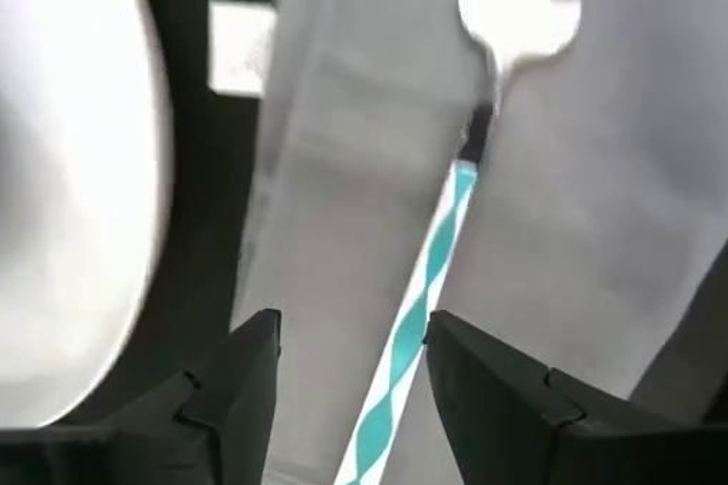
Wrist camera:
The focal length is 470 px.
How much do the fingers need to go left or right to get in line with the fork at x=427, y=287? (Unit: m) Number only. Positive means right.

0.024

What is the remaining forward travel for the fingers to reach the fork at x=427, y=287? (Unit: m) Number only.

0.039

